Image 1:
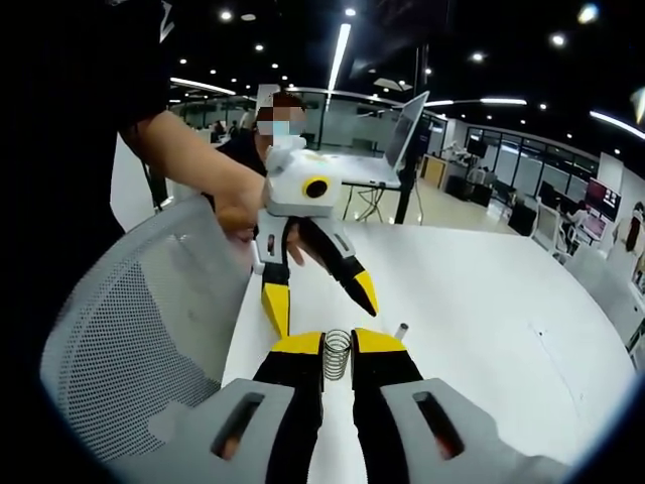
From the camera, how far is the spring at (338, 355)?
approximately 10.9 cm
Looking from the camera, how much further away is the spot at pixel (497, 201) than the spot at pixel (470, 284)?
approximately 380.1 cm
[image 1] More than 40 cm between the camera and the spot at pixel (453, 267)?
yep
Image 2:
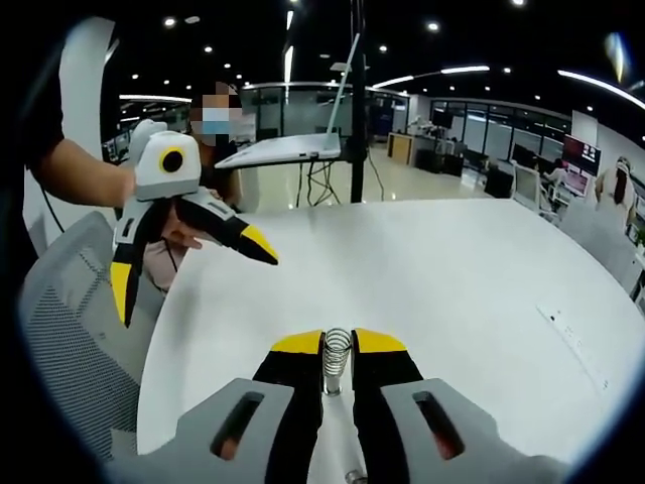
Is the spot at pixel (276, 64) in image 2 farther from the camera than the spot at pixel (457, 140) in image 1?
nope
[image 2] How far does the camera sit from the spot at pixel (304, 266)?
approximately 33.1 cm
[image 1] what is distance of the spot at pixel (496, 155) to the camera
approximately 427.6 cm
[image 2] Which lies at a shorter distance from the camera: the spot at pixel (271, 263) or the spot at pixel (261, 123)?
the spot at pixel (271, 263)
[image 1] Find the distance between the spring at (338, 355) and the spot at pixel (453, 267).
approximately 47.1 cm
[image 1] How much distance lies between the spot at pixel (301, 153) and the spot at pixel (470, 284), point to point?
approximately 45.2 cm
